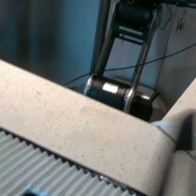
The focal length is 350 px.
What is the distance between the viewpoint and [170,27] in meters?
1.480

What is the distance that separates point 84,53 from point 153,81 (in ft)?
1.224

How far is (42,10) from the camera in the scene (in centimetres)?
182.5

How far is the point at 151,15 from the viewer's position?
1.257 meters

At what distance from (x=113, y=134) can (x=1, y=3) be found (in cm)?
163.9

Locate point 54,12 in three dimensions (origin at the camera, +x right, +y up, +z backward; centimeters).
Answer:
(-18.8, 40.3, -178.7)

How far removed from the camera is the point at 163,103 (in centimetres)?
165.7

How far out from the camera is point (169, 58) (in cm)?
155.1

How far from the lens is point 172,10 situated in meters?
1.422

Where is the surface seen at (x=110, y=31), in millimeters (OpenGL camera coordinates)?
(51, 244, -1336)

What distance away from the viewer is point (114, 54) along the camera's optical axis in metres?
1.404

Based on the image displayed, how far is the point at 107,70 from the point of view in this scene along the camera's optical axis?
1436 millimetres

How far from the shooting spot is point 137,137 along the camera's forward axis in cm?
47.1

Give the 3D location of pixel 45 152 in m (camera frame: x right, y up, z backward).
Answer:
(-0.030, -0.032, -0.217)

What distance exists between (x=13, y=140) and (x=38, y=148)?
0.051 feet
